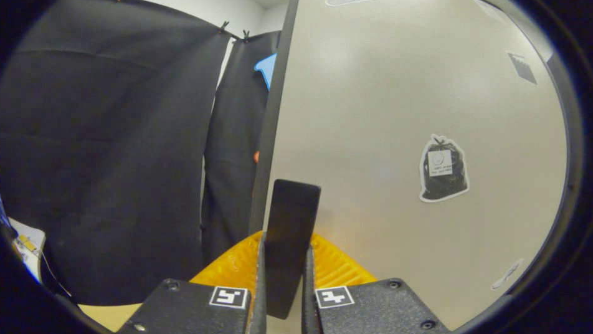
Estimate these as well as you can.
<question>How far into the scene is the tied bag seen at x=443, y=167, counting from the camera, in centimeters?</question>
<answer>approx. 11.1 cm</answer>
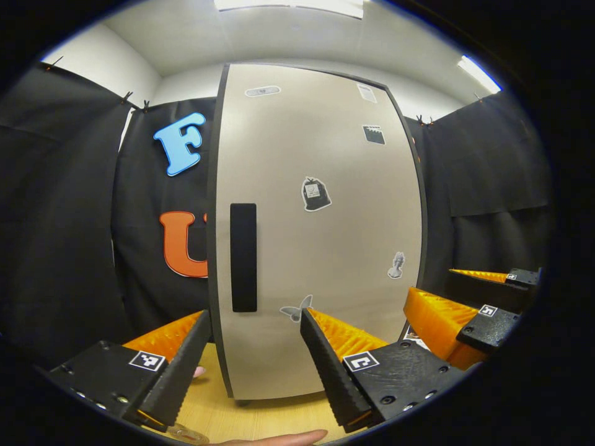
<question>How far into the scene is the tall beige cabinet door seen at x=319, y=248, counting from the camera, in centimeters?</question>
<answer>approx. 27.1 cm</answer>
